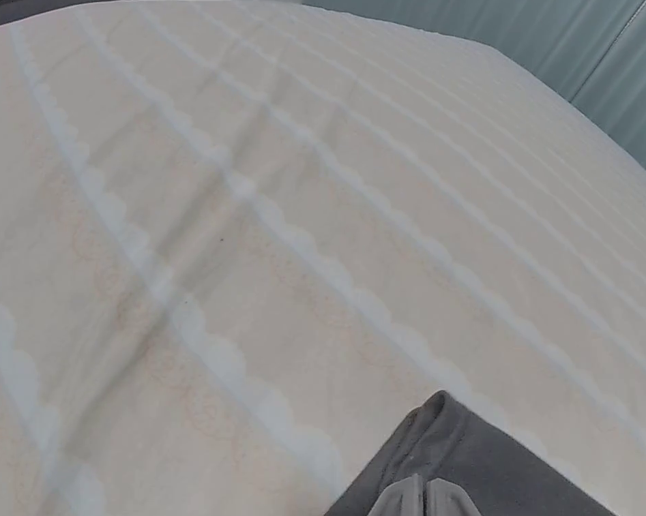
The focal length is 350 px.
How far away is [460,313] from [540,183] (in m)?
0.273

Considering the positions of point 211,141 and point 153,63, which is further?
point 153,63

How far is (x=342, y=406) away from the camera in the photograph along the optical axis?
152 mm

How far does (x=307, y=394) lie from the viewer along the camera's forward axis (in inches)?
6.03

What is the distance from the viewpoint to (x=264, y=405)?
14.6cm

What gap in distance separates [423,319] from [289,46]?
39.8 centimetres

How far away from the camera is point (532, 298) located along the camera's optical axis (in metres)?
0.231

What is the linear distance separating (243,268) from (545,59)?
1.565 meters

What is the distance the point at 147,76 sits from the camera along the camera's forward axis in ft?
0.992

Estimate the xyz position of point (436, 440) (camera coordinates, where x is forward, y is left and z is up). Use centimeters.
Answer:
(13.9, -4.8, -8.1)

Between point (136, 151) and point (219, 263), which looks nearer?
point (219, 263)

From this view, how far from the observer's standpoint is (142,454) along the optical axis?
12.3cm

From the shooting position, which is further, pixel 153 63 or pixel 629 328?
pixel 153 63

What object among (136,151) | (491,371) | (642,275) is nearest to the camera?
(491,371)

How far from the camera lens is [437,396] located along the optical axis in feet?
0.528

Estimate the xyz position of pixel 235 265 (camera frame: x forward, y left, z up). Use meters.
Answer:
(0.193, 0.046, -0.003)

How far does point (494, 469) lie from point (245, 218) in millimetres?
191

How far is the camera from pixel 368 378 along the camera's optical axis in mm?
164

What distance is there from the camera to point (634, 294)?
28.2 cm

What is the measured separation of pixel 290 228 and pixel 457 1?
1697mm

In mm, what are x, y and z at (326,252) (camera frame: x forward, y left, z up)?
(213, -2, 3)

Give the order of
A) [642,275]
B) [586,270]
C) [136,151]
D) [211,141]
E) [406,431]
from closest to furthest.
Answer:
1. [406,431]
2. [136,151]
3. [211,141]
4. [586,270]
5. [642,275]

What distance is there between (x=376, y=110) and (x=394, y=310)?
250 mm
